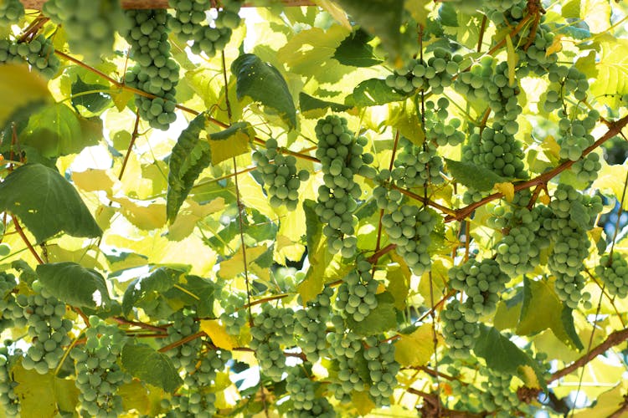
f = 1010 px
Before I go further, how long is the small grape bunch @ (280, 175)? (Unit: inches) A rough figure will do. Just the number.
4
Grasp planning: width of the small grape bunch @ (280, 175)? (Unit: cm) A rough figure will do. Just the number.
6
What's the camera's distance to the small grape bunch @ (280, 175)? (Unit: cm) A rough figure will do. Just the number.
137
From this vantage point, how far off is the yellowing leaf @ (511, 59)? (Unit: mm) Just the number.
1297
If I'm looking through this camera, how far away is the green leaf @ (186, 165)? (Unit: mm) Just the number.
1337
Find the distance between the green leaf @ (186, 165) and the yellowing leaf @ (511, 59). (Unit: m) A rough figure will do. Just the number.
0.45
